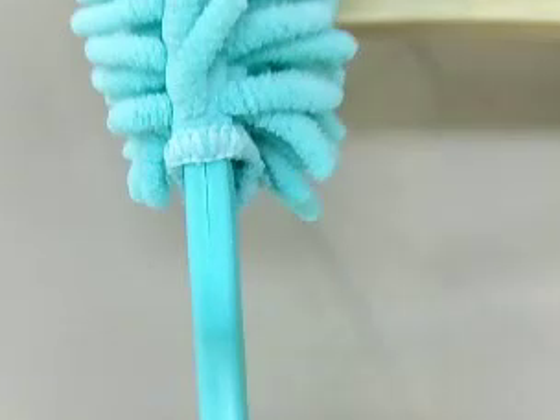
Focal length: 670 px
(1) Give me the range from the camera to the fluffy duster at pixel x=223, y=11. A rough figure will do.
Solution: Approximately 13cm
(2) How far into the scene is the point at x=245, y=286, counting from the camera? A rough figure will do.
Solution: Approximately 37cm
(3) The point at x=498, y=183 or the point at x=181, y=139, farther from camera?
Solution: The point at x=498, y=183
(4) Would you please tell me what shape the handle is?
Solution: The handle is long and narrow, like a slim bar.
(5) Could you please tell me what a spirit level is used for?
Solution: A spirit level is used to check whether a surface is perfectly horizontal or vertical.
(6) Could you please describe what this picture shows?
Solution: A fluffy teal duster with a matching plastic handle is seen up close against a blurry grey-beige background, with a pale yellowish object at the top right.
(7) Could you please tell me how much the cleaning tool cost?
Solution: I can't tell from the photo.
